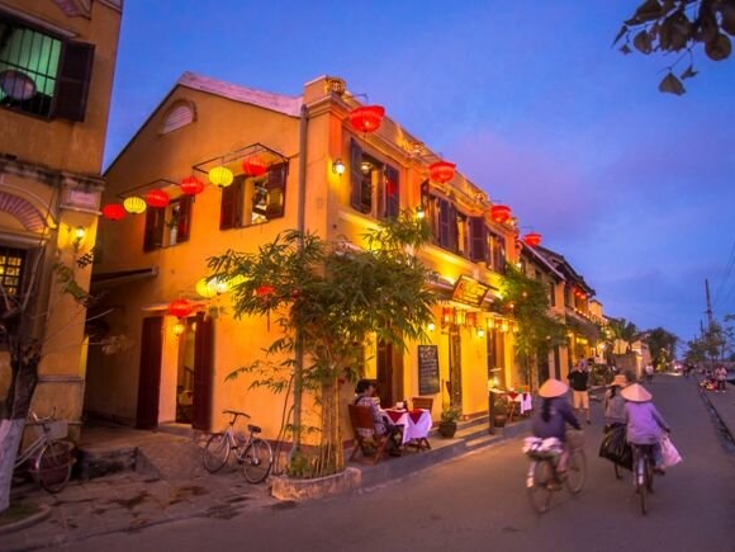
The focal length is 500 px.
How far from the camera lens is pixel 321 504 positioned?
24.3ft

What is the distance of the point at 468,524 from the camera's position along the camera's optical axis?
20.9ft

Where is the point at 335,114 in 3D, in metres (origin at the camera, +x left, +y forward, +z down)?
(0.68, 10.49, -3.41)

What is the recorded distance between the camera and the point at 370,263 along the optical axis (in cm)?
828

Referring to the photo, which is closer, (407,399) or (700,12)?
(700,12)

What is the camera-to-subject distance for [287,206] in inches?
418

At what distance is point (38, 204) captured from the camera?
354 inches

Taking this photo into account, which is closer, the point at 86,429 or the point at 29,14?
the point at 29,14

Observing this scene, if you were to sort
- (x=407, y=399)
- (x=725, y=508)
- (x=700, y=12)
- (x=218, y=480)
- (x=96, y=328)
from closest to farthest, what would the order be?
(x=700, y=12) < (x=725, y=508) < (x=218, y=480) < (x=407, y=399) < (x=96, y=328)

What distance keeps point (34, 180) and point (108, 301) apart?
6040 millimetres

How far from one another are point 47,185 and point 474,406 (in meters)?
12.5

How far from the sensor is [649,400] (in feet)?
22.9

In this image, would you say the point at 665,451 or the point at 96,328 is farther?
the point at 96,328

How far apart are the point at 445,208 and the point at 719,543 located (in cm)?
1067

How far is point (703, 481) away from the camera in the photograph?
8354 millimetres

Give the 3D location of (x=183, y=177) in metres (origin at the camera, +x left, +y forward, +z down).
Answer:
(4.81, 12.87, -2.58)

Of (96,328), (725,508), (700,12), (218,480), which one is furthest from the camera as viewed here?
(96,328)

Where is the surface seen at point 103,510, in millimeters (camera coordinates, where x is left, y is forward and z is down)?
(3787, 7061, 3359)

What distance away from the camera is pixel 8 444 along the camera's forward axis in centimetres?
643

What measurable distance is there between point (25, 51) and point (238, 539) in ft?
31.6

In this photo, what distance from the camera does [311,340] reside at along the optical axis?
8721 mm

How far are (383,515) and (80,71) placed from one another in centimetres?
974

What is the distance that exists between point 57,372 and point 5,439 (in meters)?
2.72
